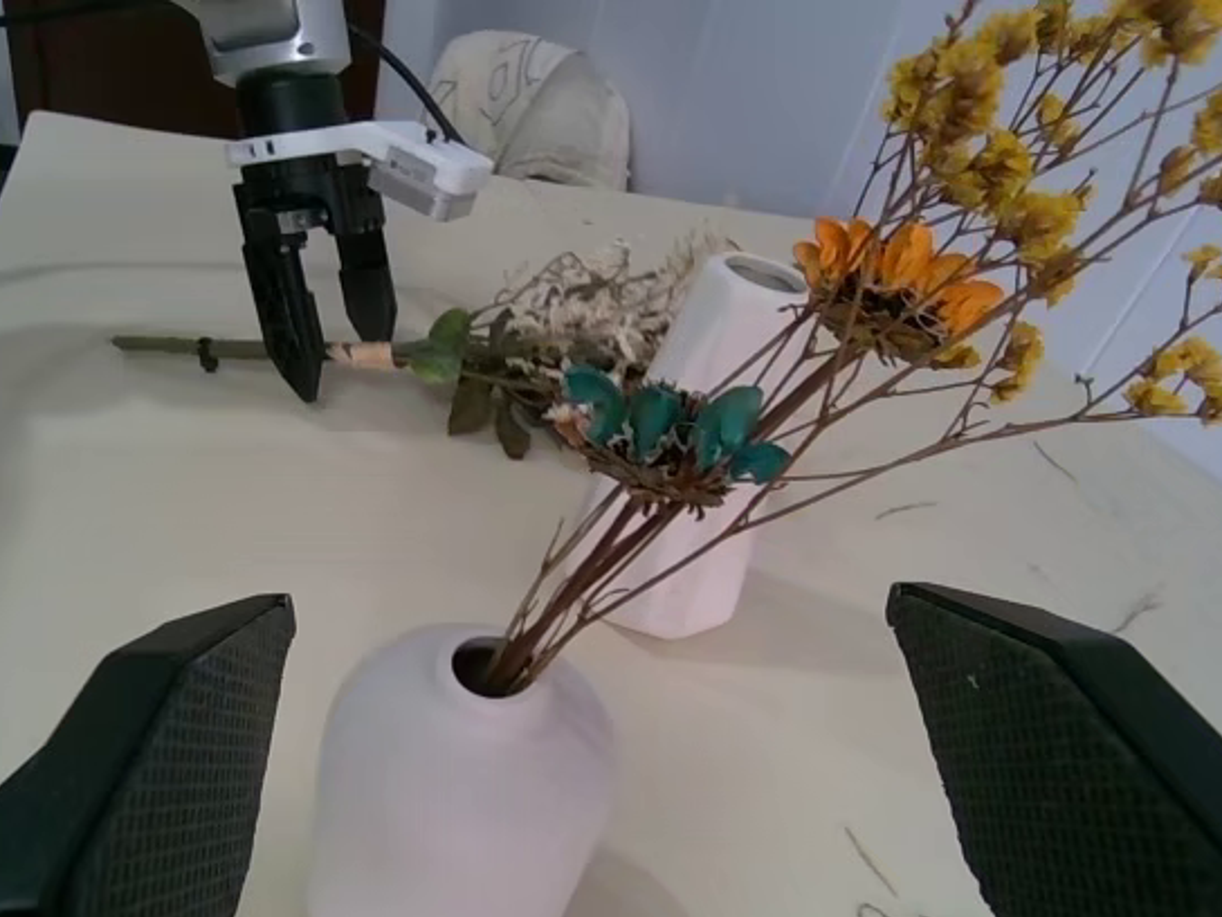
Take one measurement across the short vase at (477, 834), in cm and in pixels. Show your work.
Actual size ≈ 7.1 cm
Endpoints: (319, 755), (578, 885)
Size in the image = √((578 − 319)² + (885 − 755)²) = 290 px
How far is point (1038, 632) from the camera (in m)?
0.077
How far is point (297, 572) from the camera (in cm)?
36.3
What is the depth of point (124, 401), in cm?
42.5
